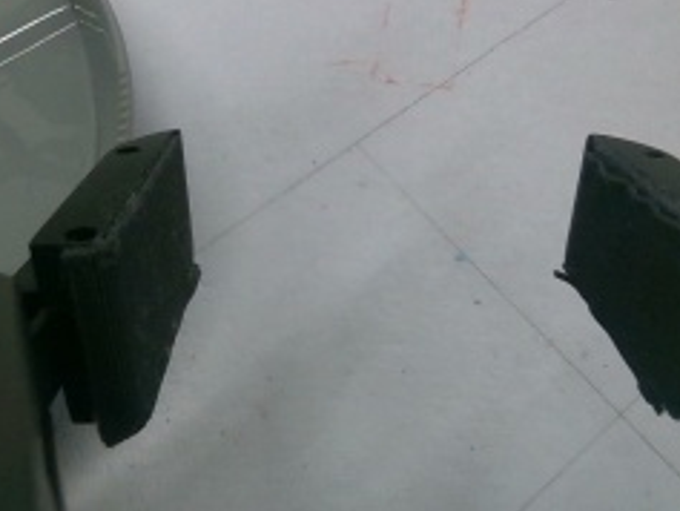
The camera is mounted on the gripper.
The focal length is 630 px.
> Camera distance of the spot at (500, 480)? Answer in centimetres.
13 centimetres.
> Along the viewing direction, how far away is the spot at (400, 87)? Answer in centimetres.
18 centimetres.
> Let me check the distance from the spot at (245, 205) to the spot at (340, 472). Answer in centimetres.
7 centimetres.
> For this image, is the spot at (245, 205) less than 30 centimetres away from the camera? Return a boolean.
True
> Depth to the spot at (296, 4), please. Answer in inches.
8 inches.
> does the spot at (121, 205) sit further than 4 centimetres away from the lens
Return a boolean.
True
